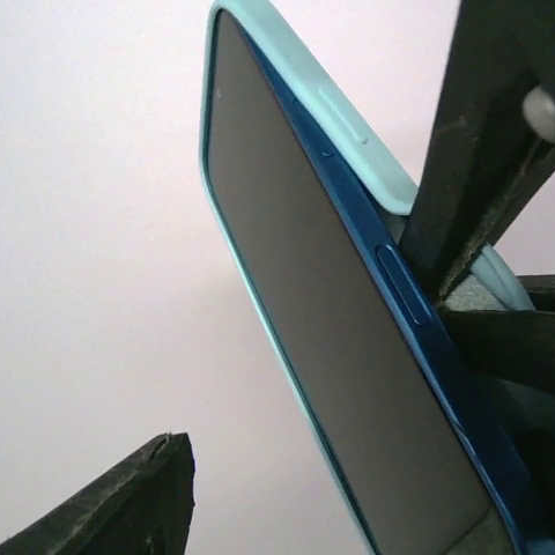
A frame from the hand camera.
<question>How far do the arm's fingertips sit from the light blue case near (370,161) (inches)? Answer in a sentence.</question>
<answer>The light blue case near (370,161) lies roughly 2.2 inches from the fingertips.</answer>
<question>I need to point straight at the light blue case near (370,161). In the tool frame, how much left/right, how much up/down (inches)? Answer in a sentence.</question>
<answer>The alignment correction needed for the light blue case near (370,161) in the tool frame is 0.1 inches right and 2.0 inches up.</answer>
